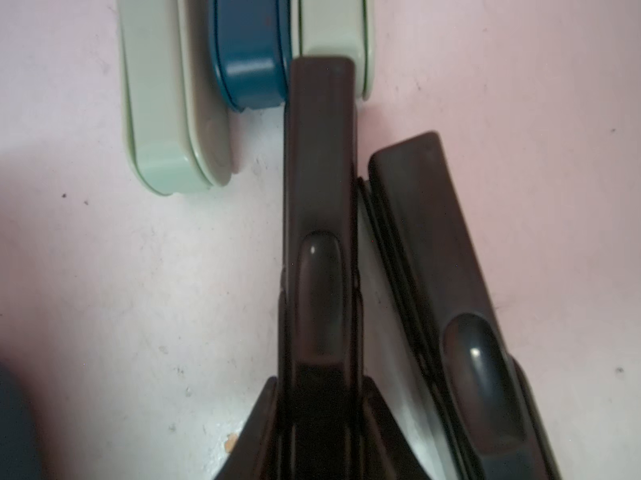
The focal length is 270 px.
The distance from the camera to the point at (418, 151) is 3 in.
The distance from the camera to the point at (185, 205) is 5 in.
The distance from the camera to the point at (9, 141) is 5 in.
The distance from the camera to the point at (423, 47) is 4 in.
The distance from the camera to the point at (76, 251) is 5 in.
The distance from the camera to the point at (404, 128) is 4 in.
